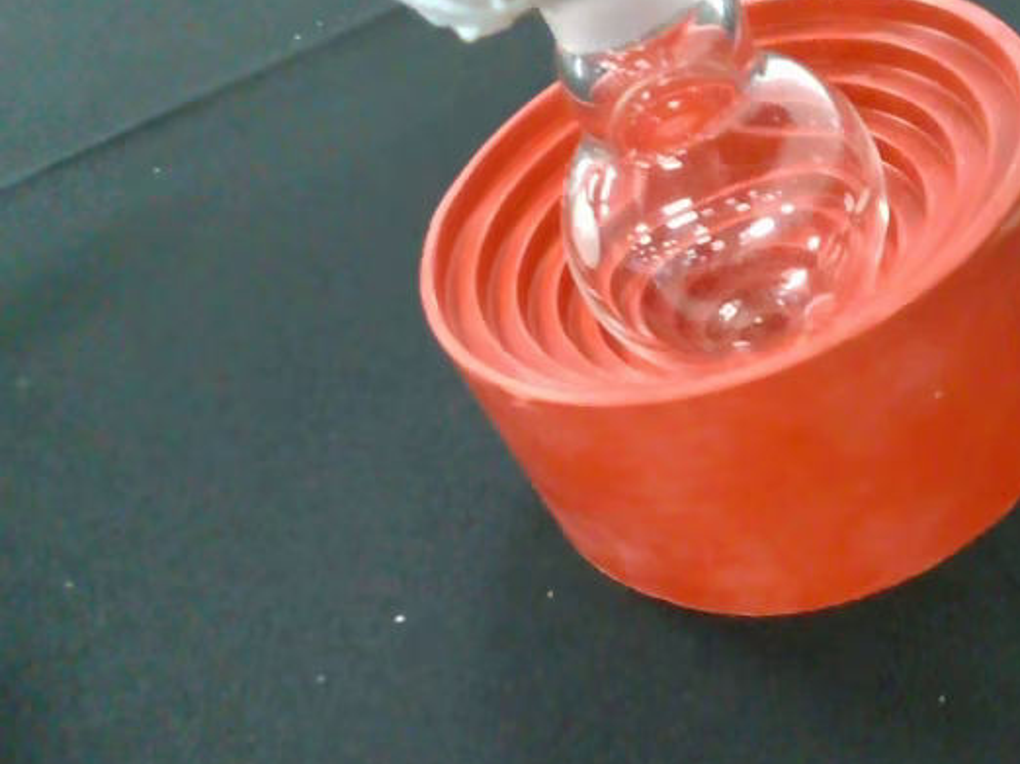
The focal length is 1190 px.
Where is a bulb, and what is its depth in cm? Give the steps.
Pixel: (727, 215)
Endpoints: (567, 251), (852, 109)
Span in pixels = sqrt((852 - 567)^2 + (251 - 109)^2) = 318 px
Real span: about 4.8 cm
Distance from the camera = focal length * real span / span in pixels = 1190 * 4.8 / 318 = 18.0 cm
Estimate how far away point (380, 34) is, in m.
0.375
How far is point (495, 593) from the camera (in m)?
0.207
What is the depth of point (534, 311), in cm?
19.7
